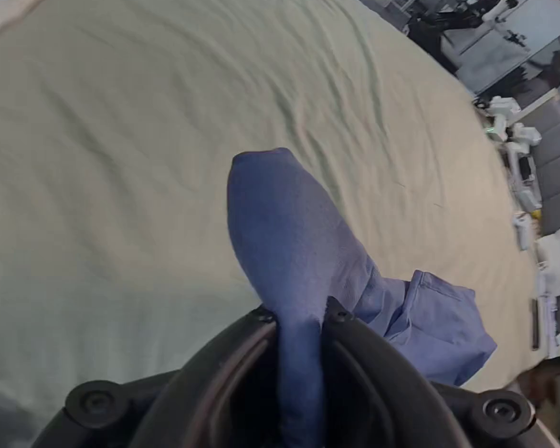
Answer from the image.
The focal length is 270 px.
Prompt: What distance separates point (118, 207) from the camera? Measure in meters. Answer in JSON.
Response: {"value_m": 0.217}

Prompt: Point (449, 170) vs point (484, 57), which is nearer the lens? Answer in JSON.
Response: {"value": "point (449, 170)"}

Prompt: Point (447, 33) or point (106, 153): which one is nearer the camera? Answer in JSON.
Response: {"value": "point (106, 153)"}

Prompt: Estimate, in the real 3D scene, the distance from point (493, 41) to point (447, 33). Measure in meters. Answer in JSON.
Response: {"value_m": 0.744}

